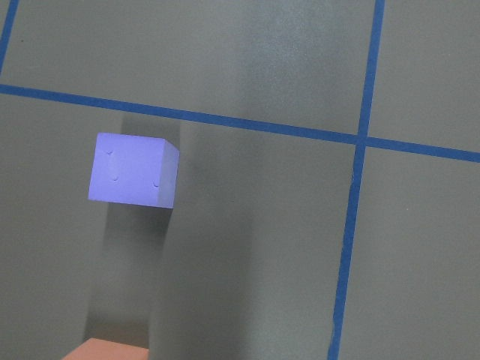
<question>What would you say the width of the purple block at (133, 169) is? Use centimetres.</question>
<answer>Approximately 8.1 cm.</answer>
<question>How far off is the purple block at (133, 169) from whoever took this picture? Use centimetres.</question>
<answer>Approximately 30.2 cm.</answer>
